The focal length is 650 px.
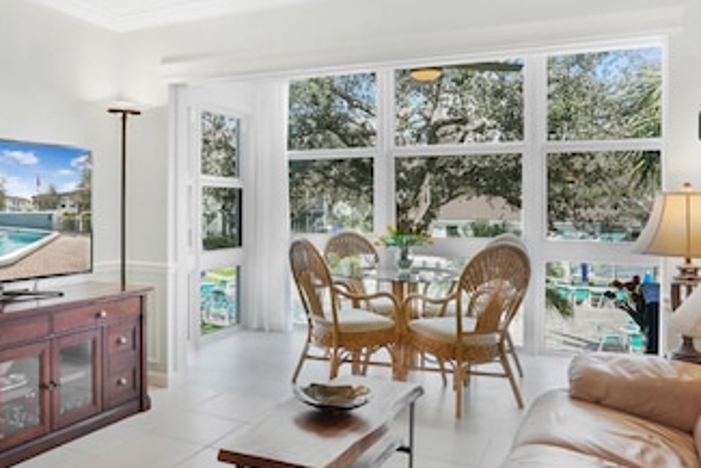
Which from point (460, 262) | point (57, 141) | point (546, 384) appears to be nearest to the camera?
point (57, 141)

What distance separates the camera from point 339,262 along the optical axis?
5.72 m

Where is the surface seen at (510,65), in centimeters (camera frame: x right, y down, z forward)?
(128, -141, 560)

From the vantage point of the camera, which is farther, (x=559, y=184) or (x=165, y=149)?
(x=559, y=184)

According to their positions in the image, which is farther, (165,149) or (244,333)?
(244,333)

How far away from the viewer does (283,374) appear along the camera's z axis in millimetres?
4886

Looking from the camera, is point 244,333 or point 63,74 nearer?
point 63,74

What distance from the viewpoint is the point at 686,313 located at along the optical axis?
4.28 feet

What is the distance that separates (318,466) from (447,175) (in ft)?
13.5

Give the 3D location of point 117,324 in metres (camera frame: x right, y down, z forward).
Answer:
(-1.39, 0.54, 3.71)

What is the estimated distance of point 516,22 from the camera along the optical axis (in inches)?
144

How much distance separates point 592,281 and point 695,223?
7.72 ft

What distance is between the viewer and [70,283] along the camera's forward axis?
4089 millimetres

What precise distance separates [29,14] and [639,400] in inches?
149

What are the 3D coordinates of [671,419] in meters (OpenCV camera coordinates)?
(1.21, 0.71, 2.79)

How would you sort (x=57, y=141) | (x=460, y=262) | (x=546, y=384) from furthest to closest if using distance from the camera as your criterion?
(x=460, y=262), (x=546, y=384), (x=57, y=141)

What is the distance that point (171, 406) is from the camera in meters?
4.02

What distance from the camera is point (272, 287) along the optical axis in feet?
20.7

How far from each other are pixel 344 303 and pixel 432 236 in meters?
0.98

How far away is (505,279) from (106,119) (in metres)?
2.91

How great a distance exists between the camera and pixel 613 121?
5410 millimetres

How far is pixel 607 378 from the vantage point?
286 cm

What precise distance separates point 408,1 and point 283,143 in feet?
8.54
